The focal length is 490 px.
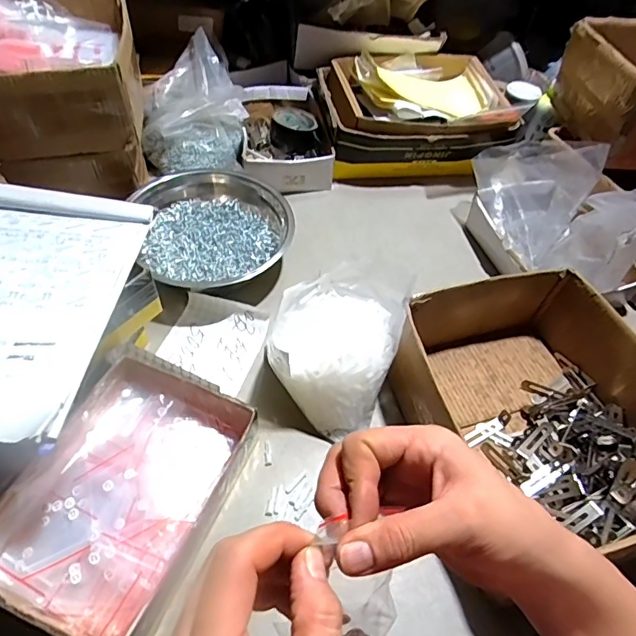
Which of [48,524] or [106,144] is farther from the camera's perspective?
[106,144]

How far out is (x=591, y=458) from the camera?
557 mm

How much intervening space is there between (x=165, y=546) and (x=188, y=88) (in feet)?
2.344

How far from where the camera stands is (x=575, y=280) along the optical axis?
62.5 centimetres

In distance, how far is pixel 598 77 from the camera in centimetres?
73.0

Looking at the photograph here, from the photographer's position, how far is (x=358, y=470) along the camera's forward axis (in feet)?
0.855

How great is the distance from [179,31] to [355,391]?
798 millimetres

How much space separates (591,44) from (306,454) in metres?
0.736

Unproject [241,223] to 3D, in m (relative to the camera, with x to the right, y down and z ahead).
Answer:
(-0.123, -0.153, 0.791)

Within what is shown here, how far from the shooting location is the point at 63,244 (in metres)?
0.535

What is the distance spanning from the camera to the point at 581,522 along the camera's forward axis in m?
0.506

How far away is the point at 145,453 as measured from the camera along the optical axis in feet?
1.692

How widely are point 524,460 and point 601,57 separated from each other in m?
0.596

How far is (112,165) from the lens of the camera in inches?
28.67

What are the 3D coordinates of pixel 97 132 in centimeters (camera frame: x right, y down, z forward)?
(-30.7, -25.9, 68.1)

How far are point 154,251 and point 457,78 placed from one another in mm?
672

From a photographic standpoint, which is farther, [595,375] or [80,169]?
[80,169]

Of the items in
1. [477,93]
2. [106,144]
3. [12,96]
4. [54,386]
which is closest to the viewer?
[54,386]

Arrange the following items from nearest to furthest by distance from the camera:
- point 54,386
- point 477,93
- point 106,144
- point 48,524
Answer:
point 54,386, point 48,524, point 106,144, point 477,93

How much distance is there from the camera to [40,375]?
0.440 meters

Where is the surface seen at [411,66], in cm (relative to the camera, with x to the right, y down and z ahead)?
(18.5, -49.6, 96.4)

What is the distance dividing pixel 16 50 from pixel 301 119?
468 millimetres

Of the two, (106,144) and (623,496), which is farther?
(106,144)
